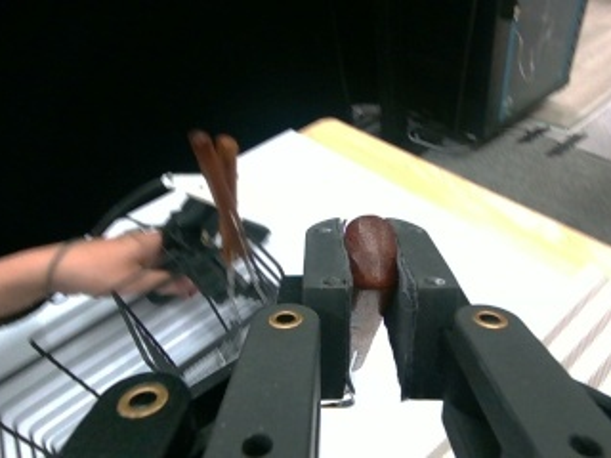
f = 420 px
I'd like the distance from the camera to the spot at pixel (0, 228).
39.3 inches
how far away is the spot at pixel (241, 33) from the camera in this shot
47.3 inches
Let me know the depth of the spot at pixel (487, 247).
17.4 inches
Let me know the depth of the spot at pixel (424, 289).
2.9 inches
